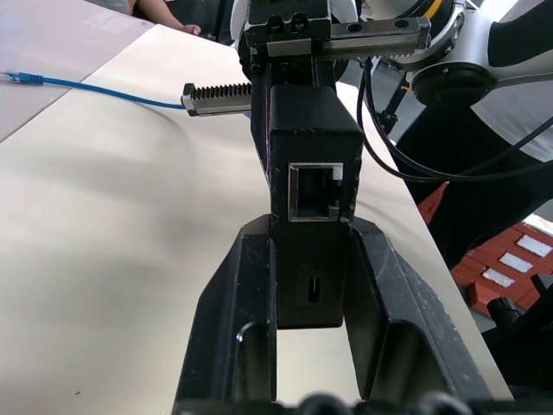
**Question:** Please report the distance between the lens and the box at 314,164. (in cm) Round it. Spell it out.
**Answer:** eight centimetres

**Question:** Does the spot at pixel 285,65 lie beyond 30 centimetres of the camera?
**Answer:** no

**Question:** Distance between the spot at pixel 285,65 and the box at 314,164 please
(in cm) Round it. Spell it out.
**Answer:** eight centimetres

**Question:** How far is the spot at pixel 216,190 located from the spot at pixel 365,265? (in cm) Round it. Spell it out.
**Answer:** twenty-four centimetres

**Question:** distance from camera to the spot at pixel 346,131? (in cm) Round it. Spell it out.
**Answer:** eight centimetres

